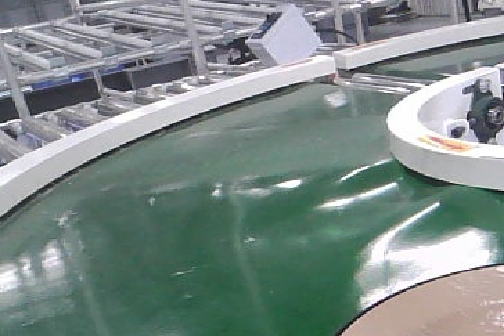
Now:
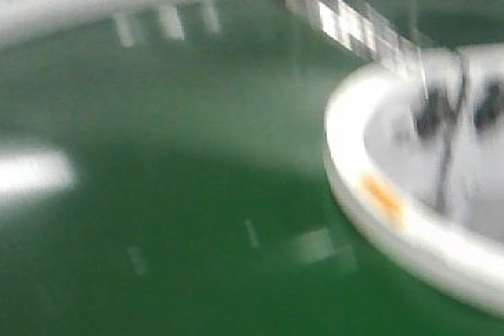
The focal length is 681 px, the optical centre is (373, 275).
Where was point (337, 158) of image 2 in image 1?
[397, 132]
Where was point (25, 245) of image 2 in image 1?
[151, 246]
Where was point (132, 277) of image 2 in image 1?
[241, 243]
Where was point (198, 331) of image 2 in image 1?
[303, 258]
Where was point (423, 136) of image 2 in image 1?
[479, 131]
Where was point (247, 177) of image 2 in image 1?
[325, 172]
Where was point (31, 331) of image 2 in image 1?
[165, 287]
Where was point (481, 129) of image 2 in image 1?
out of view
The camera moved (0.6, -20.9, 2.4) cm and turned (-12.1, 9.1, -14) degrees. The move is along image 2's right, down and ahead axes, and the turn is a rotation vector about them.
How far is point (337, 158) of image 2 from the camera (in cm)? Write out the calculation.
Same point in image 1: (397, 132)
Lens distortion: small
With the camera's turn undone = (397, 132) rotated by (12.1, -9.1, 14) degrees = (342, -30)
Parallax in y = -30 - 158 = -188 px
Pixels from centre = -30 - 275 = -305 px
Depth = (focal length × move down - pixels from centre × move ahead) / parallax = (681 × (-20.9) - (-305) × 2.4) / (-188) = (-14232.9 - (-732)) / (-188) = -13500.9 / (-188) = 71.8 cm
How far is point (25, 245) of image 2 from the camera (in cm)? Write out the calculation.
Same point in image 1: (151, 246)
Lens distortion: small
With the camera's turn undone = (151, 246) rotated by (12.1, -9.1, 14) degrees = (46, 18)
Parallax in y = 18 - 245 = -227 px
Pixels from centre = 18 - 275 = -257 px
Depth = (focal length × move down - pixels from centre × move ahead) / parallax = (681 × (-20.9) - (-257) × 2.4) / (-227) = (-14232.9 - (-616.8)) / (-227) = -13616.1 / (-227) = 60.0 cm
